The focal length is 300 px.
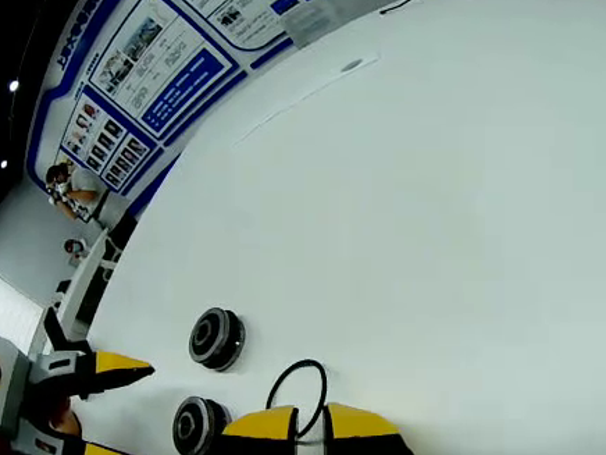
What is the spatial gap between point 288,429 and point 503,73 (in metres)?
0.298

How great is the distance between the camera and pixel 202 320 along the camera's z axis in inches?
7.73

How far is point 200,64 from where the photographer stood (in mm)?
1976

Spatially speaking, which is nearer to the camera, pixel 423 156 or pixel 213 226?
pixel 423 156

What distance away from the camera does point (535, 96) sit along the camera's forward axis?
0.502 feet

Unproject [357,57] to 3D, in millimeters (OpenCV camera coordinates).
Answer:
(91, -297, 444)

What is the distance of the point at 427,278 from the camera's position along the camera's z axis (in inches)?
5.21

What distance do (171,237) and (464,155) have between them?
42.0 cm

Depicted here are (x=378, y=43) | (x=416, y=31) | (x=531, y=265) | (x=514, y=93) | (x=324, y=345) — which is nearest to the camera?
(x=531, y=265)

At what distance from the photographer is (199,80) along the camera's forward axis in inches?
82.06

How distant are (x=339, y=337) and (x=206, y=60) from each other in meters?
2.398

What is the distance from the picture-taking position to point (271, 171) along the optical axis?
13.03 inches

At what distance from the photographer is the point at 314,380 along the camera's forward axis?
0.439 ft

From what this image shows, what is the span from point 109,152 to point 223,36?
183.2 centimetres

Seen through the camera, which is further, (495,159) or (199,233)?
(199,233)

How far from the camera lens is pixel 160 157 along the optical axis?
272.7cm

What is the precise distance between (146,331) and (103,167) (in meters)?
3.418

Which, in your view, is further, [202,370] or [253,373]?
[202,370]

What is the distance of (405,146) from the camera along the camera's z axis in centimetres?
20.9

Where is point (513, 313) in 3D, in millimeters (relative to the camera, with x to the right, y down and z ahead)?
(87, 32, 95)

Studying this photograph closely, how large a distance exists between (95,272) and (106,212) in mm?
550

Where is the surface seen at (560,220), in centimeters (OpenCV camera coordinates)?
(12.2, -0.9, 10.0)

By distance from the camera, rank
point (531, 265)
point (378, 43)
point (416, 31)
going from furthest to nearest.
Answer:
point (378, 43) > point (416, 31) > point (531, 265)
